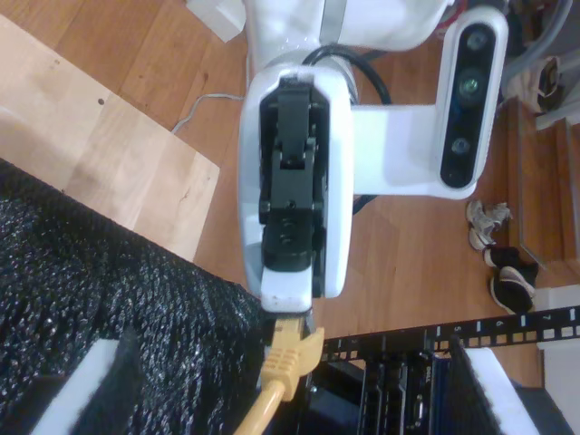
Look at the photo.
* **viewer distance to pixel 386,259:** 7.8 ft
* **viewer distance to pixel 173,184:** 2.3 ft
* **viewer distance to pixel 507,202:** 10.7 ft
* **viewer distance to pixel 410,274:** 8.2 ft
